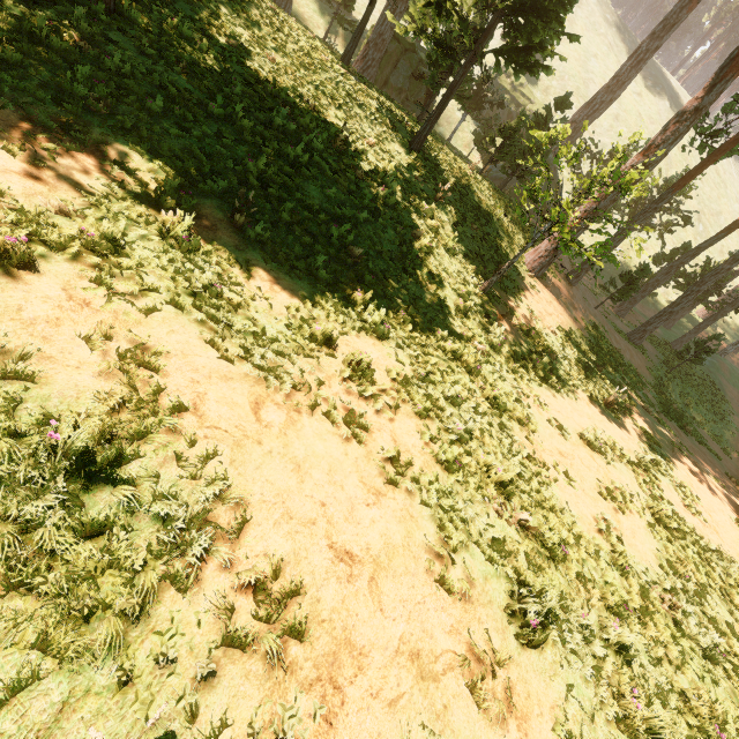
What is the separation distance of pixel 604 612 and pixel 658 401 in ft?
63.5

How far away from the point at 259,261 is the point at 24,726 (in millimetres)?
6635

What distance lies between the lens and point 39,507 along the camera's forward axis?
9.07 feet

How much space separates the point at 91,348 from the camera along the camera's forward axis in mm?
3934

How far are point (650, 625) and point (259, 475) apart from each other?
6.94 meters

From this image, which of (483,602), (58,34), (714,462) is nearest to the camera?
(483,602)

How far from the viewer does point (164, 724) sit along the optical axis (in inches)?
99.2

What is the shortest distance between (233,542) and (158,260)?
4331 mm

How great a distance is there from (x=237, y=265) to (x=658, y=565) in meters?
10.4

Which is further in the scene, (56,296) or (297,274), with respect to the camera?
(297,274)

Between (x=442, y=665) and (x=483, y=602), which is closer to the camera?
(x=442, y=665)

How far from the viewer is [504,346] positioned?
11.8 m

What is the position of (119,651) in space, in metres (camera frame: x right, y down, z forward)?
(-1.78, 2.01, 2.64)

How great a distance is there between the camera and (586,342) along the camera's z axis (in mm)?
17469

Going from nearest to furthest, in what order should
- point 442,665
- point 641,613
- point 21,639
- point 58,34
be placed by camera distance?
point 21,639
point 442,665
point 641,613
point 58,34

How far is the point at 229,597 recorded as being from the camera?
3.22 m

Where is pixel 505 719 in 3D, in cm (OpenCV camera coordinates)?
(140, 362, 381)

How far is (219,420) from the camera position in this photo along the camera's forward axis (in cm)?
430

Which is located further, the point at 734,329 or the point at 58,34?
the point at 734,329

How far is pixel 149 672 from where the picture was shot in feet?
8.71

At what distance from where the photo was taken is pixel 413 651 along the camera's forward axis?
3826 mm

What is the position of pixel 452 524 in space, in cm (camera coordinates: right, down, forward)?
(115, 217, 517)

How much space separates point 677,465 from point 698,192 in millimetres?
68680
